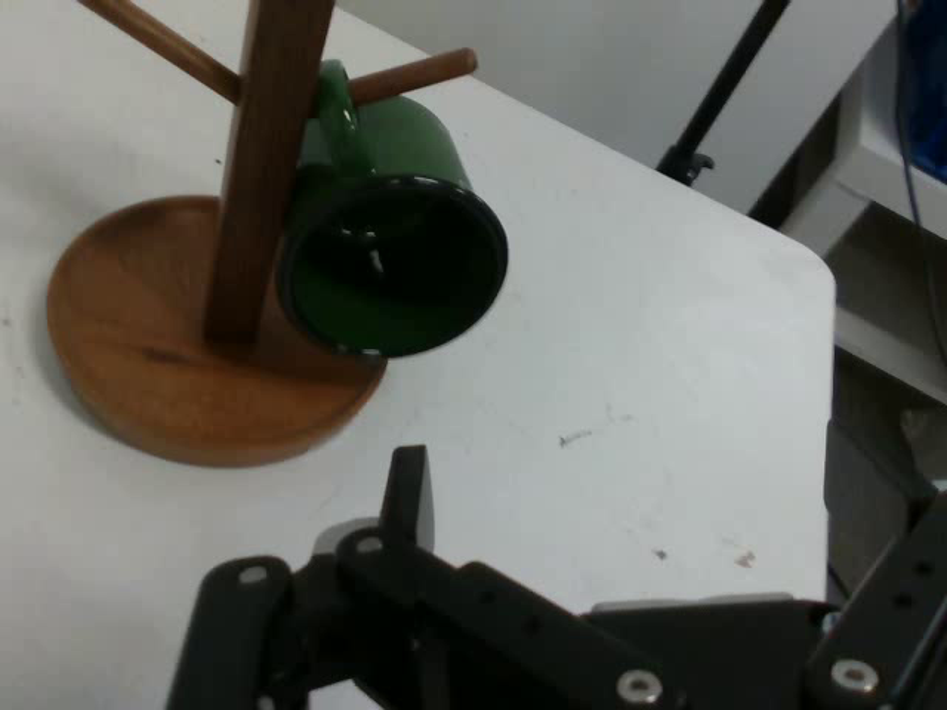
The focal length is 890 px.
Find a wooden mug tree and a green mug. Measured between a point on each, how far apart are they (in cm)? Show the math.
Wooden mug tree: pixel (175, 340), depth ≈ 39.0 cm
Green mug: pixel (392, 262), depth ≈ 40.5 cm
Gap across the image ≈ 9.9 cm
Depth gap = 40.5 - 39.0 = 1.5 cm
Total distance = √(gap across the image² + depth gap²) = √(9.9² + 1.5²) = 10.0 cm
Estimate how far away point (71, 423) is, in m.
0.362
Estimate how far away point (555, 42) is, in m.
0.993
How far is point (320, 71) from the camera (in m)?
0.323
